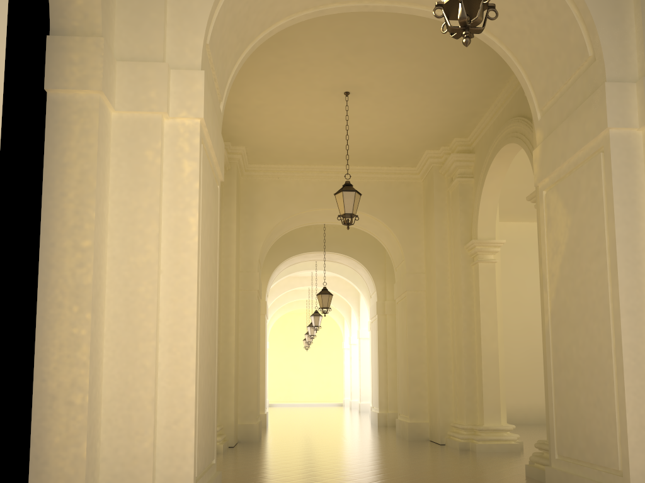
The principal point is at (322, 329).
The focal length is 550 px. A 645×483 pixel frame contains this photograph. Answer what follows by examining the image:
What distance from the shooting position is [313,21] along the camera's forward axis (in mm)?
8040

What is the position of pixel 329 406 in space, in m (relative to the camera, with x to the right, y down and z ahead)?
(0.44, 4.69, 33.45)

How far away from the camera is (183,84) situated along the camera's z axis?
4679mm

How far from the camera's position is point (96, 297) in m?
4.18

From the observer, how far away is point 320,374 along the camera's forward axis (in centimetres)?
3965

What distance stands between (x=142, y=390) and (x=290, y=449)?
7.21 meters

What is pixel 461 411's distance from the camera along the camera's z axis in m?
11.6

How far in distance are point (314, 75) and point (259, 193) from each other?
4.32 metres

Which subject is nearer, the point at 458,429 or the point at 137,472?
the point at 137,472

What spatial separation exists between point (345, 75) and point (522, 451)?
7.74 m

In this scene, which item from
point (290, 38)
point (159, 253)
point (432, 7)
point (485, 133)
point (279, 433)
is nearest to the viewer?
point (159, 253)

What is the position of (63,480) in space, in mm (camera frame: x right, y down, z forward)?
(-1852, 1082, 3951)

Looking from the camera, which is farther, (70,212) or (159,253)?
(159,253)

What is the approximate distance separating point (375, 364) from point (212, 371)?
13.1m

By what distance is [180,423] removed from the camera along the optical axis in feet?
14.5

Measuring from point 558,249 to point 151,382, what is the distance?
431cm

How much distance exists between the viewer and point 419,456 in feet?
33.0

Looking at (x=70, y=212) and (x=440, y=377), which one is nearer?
(x=70, y=212)

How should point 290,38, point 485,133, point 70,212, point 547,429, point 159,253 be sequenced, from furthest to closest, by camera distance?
1. point 485,133
2. point 290,38
3. point 547,429
4. point 159,253
5. point 70,212

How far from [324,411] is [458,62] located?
20126 millimetres

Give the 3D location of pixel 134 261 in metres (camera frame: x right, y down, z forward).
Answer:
(-1.51, -0.55, 4.44)

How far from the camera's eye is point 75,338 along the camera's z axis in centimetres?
405

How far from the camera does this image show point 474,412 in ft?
37.3
